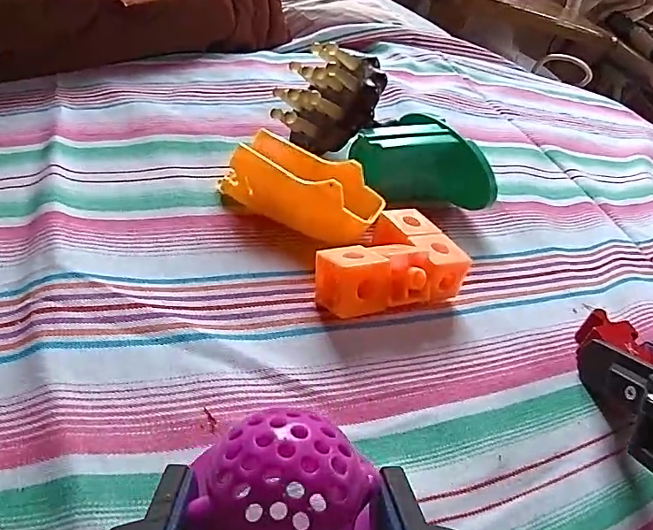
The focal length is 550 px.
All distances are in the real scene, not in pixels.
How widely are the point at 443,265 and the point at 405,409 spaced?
0.195 ft

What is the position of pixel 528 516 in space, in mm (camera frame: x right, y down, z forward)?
(64, 75, 147)

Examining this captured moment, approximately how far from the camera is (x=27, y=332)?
156mm

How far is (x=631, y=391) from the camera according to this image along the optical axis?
0.552 feet

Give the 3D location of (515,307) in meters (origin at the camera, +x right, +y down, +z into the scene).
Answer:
(0.083, 0.017, 0.228)

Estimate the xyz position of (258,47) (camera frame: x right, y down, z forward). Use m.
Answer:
(-0.053, -0.181, 0.423)

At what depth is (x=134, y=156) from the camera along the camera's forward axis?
25.0 centimetres

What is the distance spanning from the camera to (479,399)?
182mm

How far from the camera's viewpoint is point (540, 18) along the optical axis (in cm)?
88.7

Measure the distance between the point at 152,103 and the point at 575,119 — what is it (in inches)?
15.04

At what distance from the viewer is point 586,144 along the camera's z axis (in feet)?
1.399

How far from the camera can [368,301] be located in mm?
192

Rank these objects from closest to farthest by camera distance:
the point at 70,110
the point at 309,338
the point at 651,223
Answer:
the point at 309,338
the point at 70,110
the point at 651,223

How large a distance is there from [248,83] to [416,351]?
0.738ft

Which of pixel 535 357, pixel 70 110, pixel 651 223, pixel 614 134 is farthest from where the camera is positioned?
pixel 614 134

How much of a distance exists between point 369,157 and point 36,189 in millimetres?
151

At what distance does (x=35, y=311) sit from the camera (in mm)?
164

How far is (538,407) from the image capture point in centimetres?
18.5

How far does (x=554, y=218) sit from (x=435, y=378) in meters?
0.166

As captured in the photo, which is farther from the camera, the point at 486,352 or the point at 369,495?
the point at 486,352

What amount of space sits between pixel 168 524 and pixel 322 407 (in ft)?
0.272

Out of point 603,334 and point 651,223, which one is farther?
point 651,223
